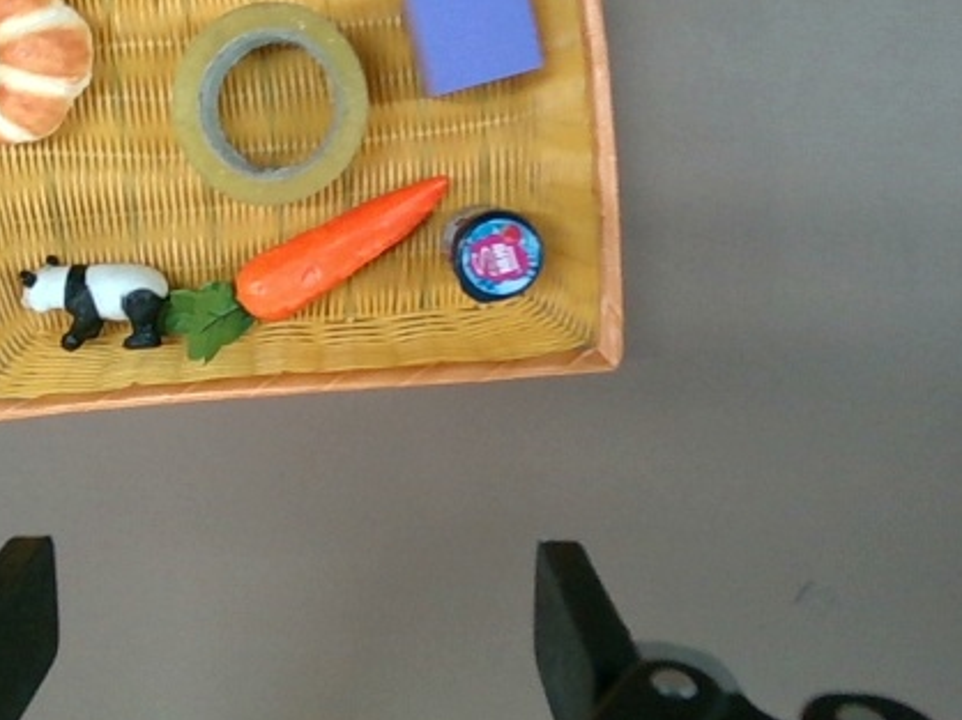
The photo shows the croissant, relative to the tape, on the left.
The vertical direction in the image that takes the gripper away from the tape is down.
